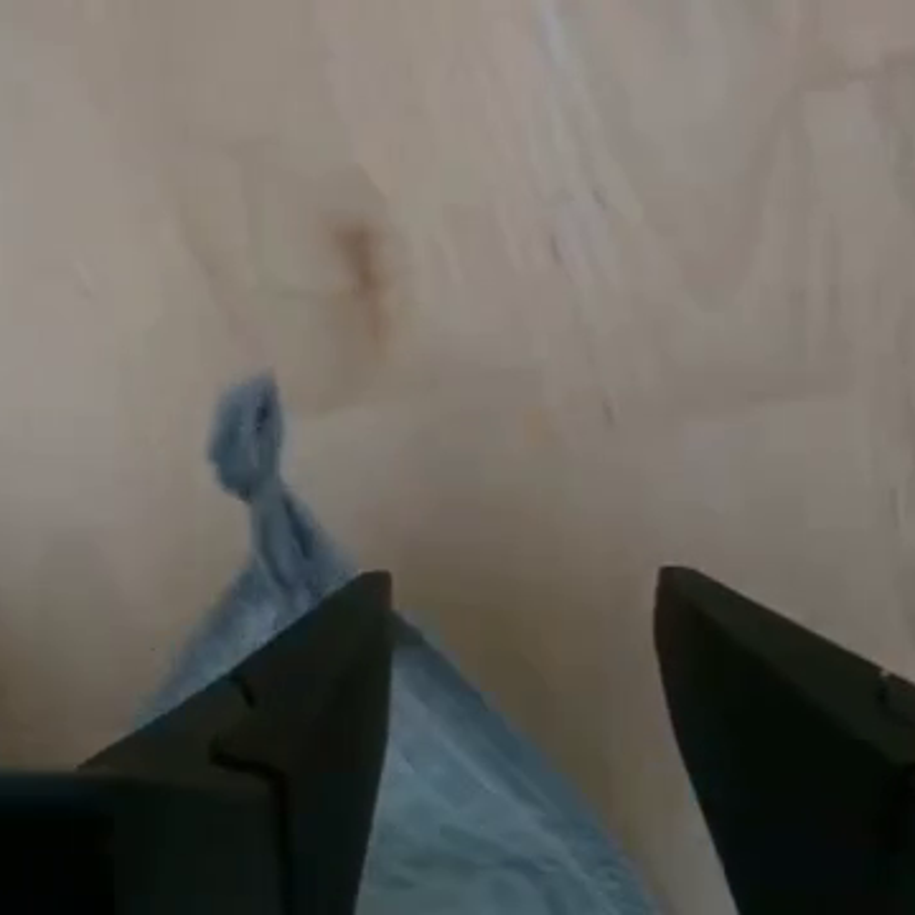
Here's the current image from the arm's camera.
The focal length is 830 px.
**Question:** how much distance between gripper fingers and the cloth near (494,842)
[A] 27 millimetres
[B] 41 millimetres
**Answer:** B

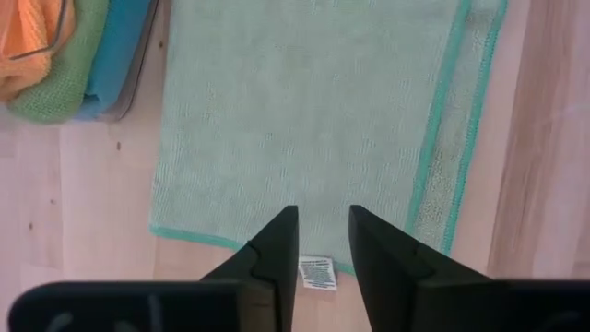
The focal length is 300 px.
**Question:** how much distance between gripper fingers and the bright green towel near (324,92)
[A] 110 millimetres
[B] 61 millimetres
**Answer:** A

